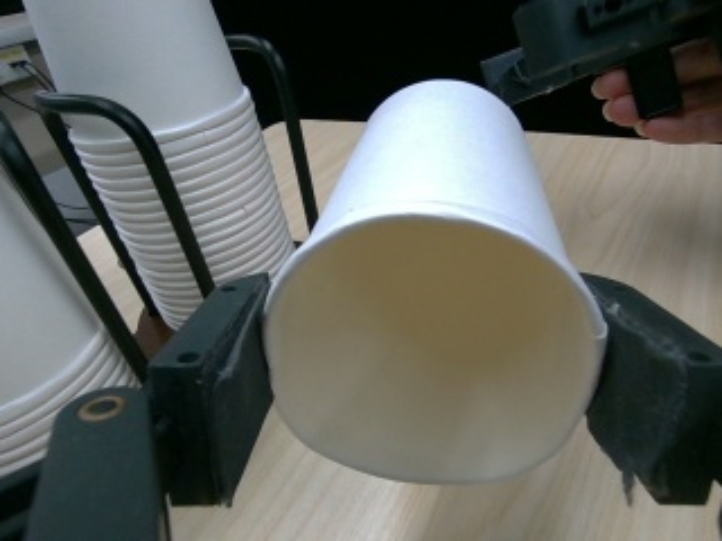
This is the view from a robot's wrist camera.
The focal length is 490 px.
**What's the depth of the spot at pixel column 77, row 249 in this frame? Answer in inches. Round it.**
6

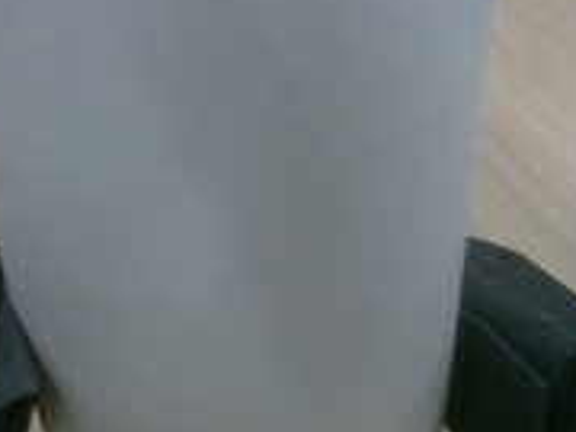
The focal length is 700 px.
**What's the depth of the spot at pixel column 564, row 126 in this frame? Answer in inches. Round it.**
11

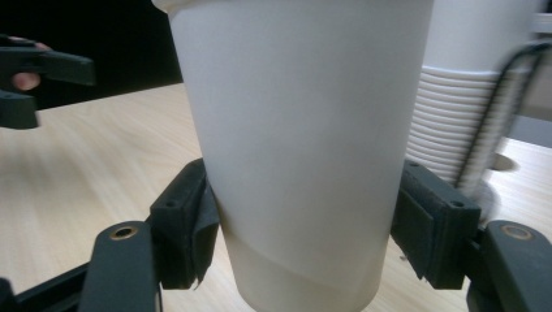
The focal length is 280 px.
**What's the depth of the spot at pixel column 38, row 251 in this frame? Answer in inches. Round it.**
8

